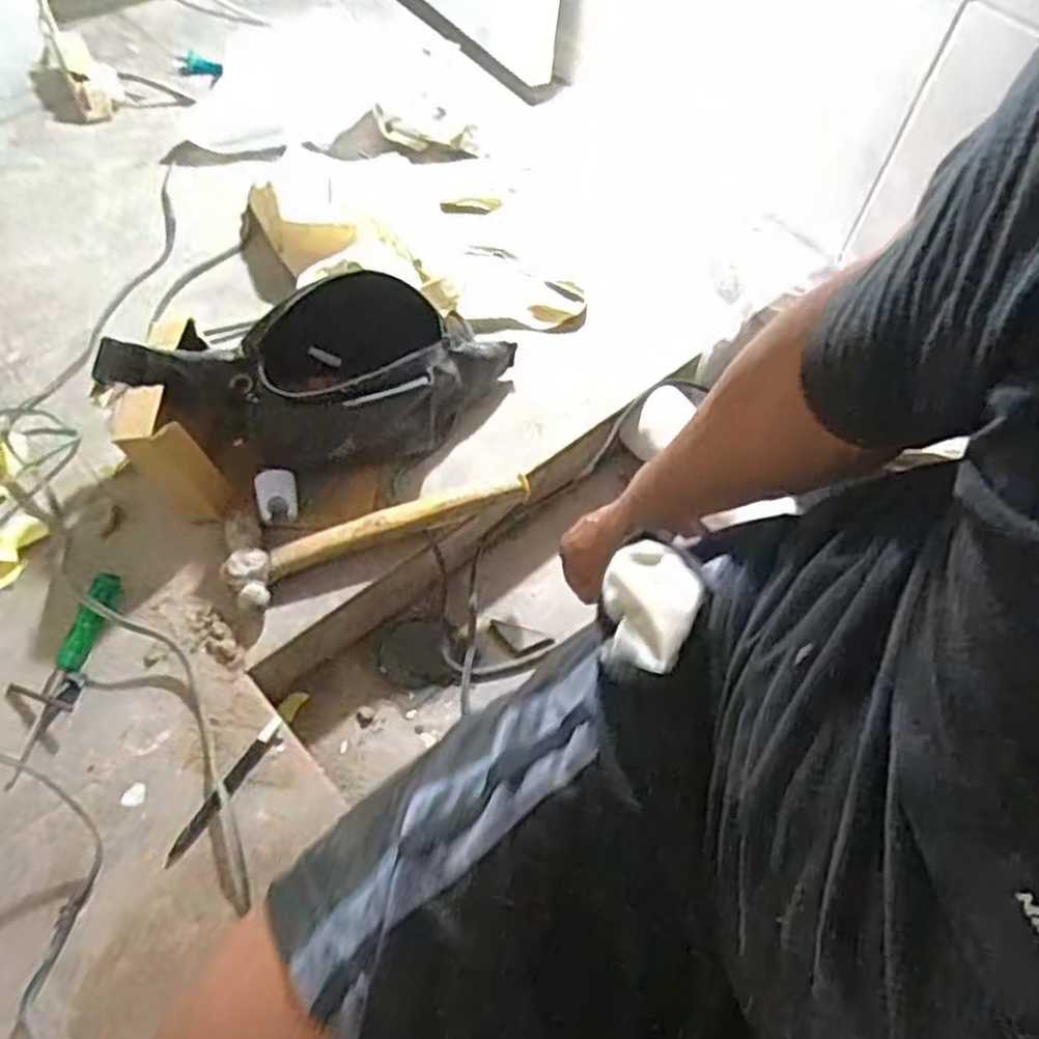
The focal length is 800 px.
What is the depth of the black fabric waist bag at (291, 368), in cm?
82.1
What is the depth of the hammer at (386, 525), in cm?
80.2
